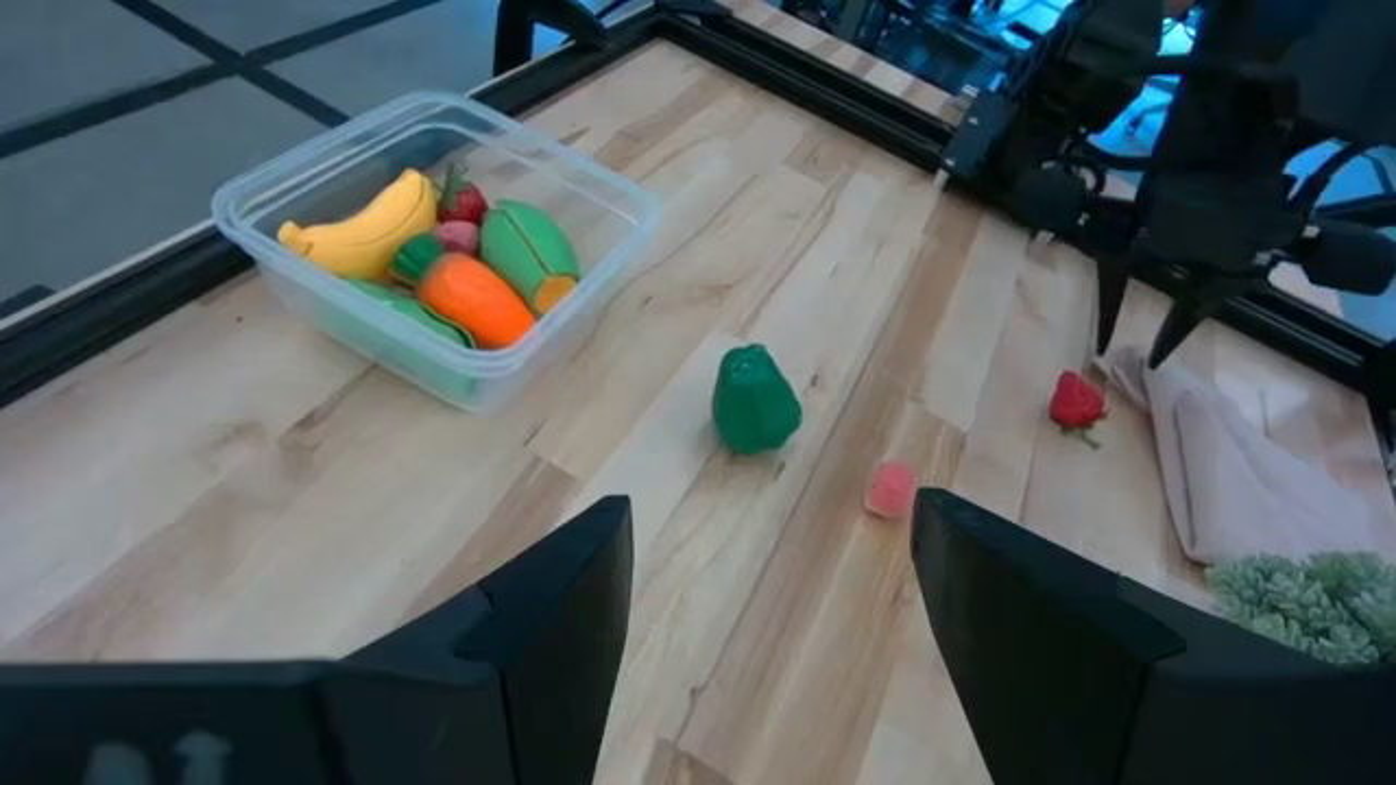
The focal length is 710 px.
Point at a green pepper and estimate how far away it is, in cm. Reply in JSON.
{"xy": [755, 402], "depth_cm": 36.8}
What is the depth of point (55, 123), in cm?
156.2
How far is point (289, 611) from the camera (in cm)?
28.7
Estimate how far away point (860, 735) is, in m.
0.316
